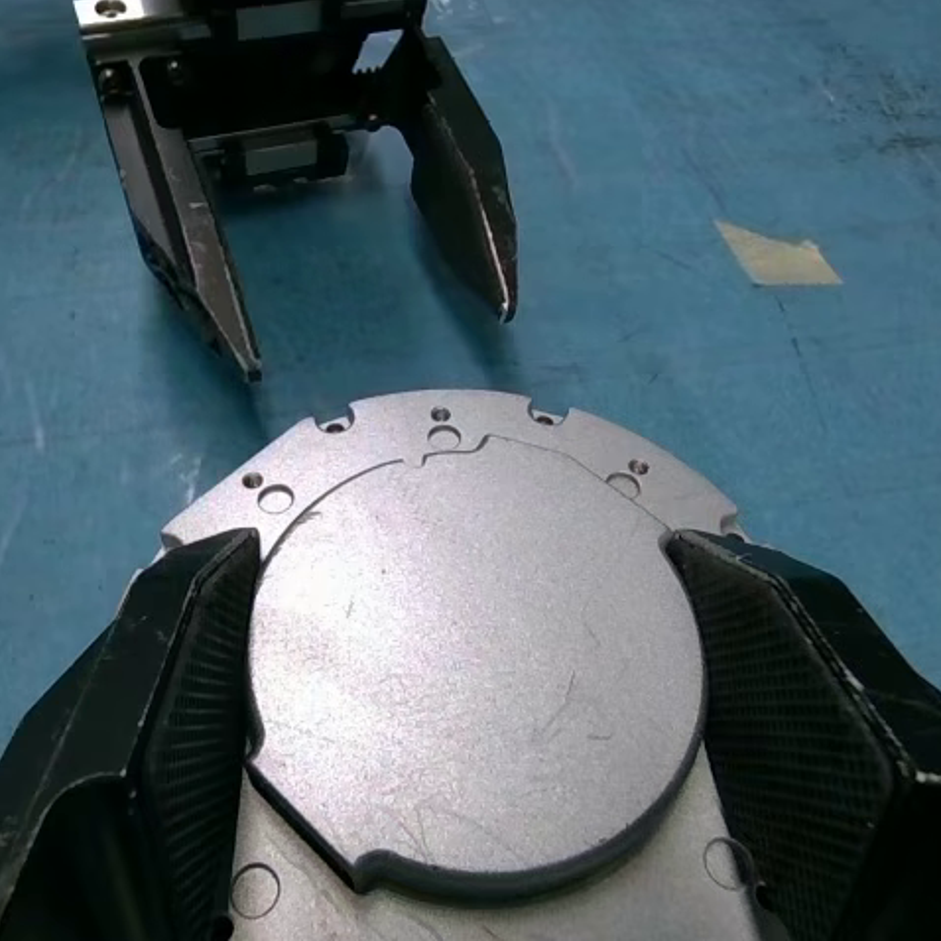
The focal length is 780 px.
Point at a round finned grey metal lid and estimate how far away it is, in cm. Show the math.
Pixel: (479, 674)
Opposite edges: (258, 715), (670, 569)
Apparent span = sqrt((670 - 258)^2 + (715 - 569)^2) = 437 px
Real span: about 5.3 cm
Distance = focal length * real span / apparent span = 780 * 5.3 / 437 = 9.5 cm
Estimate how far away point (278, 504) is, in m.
0.106
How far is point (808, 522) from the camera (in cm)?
15.3
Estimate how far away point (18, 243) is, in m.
0.197
